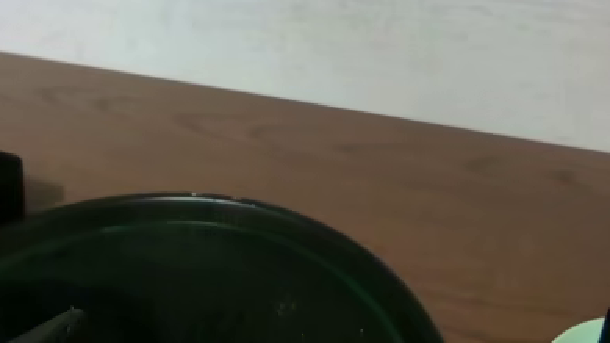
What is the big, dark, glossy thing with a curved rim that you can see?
It looks like a round tray or a similar shallow dish, only partly in view.
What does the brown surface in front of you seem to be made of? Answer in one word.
Wood
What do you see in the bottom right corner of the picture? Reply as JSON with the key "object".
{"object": "pale green item with a rounded edge"}
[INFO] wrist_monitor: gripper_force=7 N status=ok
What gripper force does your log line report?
The log line reports a gripper force of 7 N.
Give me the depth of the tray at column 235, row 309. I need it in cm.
33
